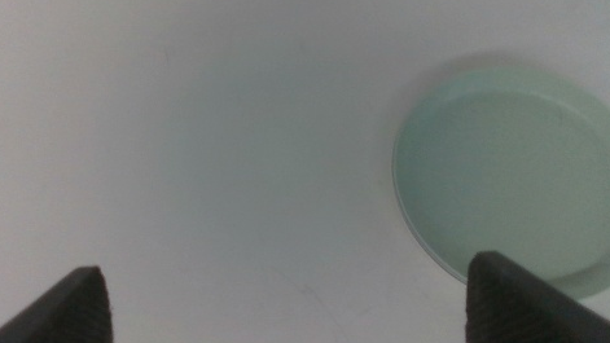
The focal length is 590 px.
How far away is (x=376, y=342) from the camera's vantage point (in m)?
0.416

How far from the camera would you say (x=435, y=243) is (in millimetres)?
448

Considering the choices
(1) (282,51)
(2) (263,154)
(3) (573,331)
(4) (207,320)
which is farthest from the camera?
(1) (282,51)

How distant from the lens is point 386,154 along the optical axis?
1.575 feet

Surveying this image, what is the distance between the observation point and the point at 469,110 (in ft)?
1.659

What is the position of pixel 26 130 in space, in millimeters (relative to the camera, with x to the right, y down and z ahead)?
(-229, -34, 474)

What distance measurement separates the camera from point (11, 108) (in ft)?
1.578

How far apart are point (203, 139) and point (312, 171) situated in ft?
0.308

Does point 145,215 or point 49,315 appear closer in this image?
point 49,315

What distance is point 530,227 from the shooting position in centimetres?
45.8

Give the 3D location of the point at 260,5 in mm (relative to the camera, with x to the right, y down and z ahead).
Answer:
(-41, -155, 542)

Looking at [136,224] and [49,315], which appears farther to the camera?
[136,224]

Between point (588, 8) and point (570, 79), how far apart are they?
9.2cm

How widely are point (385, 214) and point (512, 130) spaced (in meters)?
0.135

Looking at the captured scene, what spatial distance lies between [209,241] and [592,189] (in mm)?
303

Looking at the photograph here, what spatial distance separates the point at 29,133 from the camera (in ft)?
1.548

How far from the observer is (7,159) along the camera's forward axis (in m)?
0.462

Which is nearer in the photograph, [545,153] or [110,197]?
[110,197]

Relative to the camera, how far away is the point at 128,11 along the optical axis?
528 mm

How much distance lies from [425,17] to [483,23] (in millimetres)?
55

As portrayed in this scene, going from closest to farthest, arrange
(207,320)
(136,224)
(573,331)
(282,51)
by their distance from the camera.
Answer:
1. (573,331)
2. (207,320)
3. (136,224)
4. (282,51)

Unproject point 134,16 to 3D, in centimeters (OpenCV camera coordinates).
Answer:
(-15.6, -14.2, 52.7)

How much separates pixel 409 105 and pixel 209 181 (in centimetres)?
18.2
